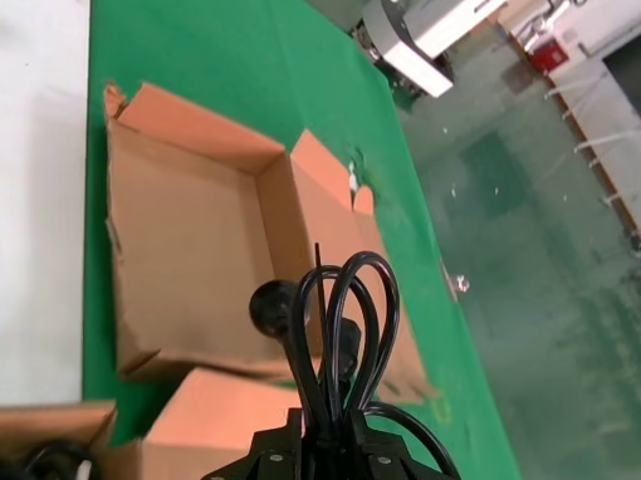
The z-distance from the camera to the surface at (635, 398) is 4.11 meters.
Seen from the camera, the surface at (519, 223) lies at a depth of 4.16 meters.
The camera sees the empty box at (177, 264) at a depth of 0.42 meters.
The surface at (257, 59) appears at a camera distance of 0.70 meters.
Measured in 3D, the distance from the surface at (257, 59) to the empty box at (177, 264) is 0.39 meters.
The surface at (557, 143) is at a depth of 6.27 meters.
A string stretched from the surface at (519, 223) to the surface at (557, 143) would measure 2.71 meters.
